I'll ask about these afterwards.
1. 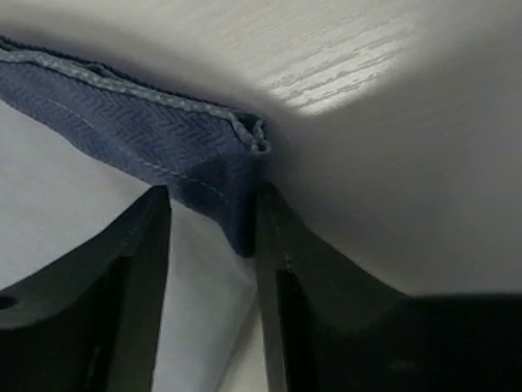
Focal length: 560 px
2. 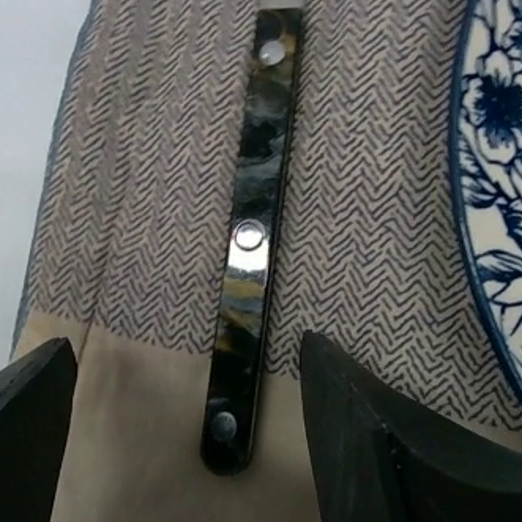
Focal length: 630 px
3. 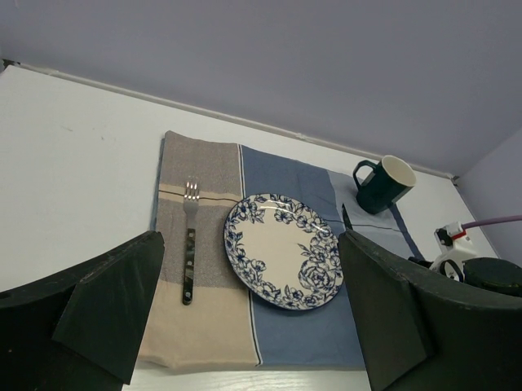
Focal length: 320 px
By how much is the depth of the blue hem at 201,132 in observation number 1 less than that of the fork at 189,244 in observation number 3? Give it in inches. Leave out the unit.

12.9

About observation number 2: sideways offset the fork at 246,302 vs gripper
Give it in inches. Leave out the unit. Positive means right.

0.6

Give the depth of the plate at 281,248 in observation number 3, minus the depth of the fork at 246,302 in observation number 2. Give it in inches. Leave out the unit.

14.9

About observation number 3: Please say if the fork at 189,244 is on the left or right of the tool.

left

